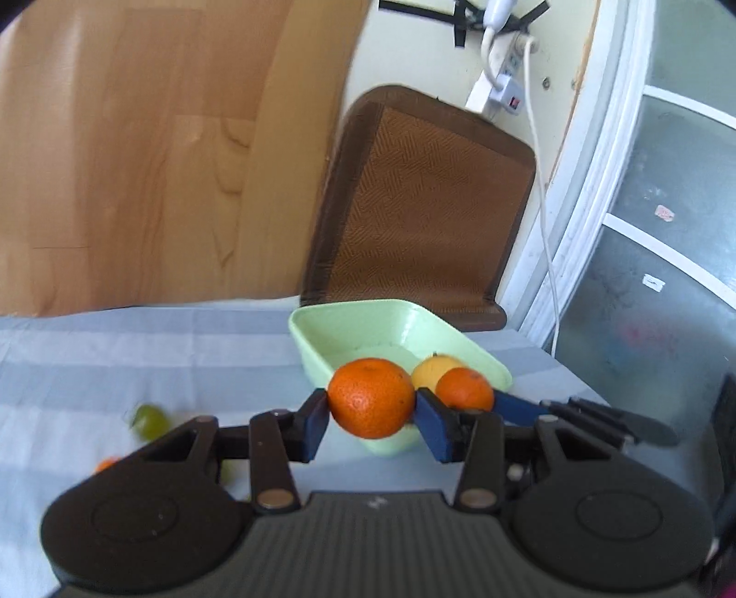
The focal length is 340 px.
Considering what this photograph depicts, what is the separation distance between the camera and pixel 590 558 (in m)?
0.038

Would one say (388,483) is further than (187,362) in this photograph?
No

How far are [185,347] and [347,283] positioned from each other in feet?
0.754

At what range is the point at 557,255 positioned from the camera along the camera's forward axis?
23.03 inches

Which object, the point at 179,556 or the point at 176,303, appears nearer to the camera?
the point at 179,556

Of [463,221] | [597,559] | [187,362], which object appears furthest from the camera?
[463,221]

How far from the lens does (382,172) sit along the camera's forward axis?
38.6cm

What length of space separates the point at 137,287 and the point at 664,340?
0.758 metres

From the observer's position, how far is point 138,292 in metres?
0.331

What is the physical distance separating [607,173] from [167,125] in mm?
660

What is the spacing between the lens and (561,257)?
1.884 feet

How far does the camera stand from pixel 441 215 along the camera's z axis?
471 mm

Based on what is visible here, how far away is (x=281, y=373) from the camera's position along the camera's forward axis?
0.313 m

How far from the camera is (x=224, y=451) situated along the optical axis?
0.089m

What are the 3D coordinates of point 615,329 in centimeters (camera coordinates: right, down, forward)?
(42.0, 2.2, 49.7)

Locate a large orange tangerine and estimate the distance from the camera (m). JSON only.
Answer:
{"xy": [371, 398], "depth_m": 0.139}

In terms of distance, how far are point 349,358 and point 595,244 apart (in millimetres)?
484

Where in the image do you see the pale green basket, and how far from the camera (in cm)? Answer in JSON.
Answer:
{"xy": [322, 331], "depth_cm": 34.1}

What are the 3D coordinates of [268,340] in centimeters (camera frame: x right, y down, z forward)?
(-11.7, 2.5, 35.6)
